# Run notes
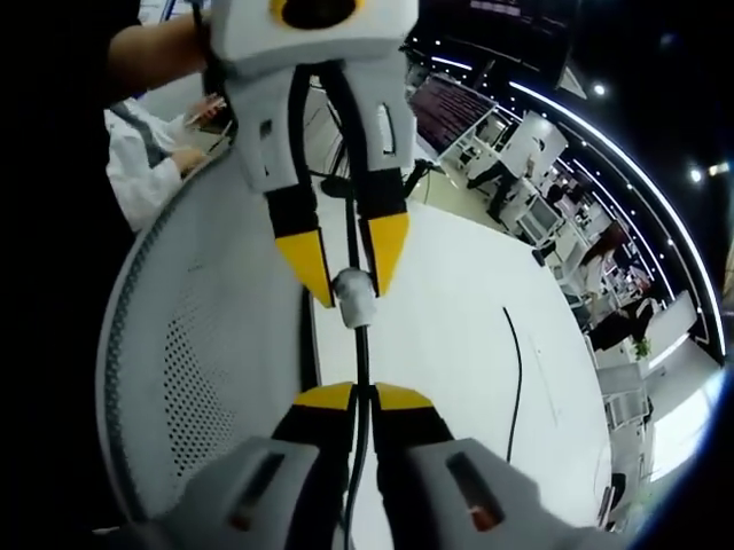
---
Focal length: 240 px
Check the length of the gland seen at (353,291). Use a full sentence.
A ruler laid along the gland seen at (353,291) would read about 3.1cm.
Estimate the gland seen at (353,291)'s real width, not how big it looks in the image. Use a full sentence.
To grasp the gland seen at (353,291), the gripper must open about 1.9cm.
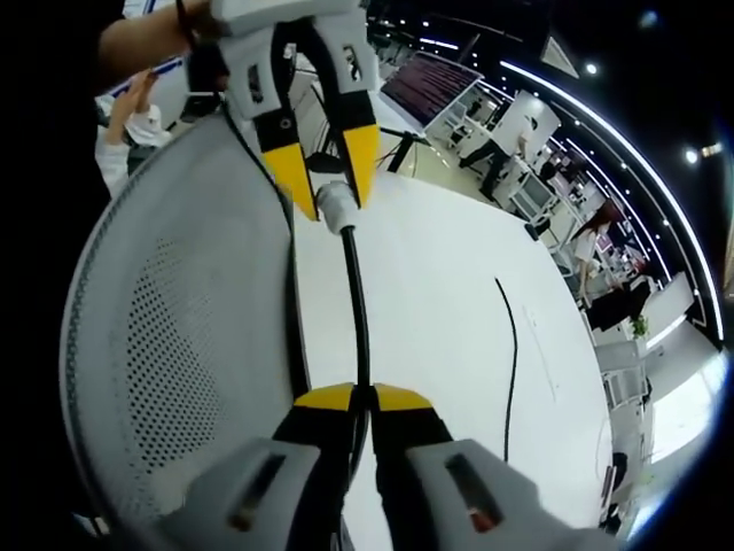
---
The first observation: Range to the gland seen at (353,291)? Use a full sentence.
The camera sees the gland seen at (353,291) at a depth of 12.0cm.
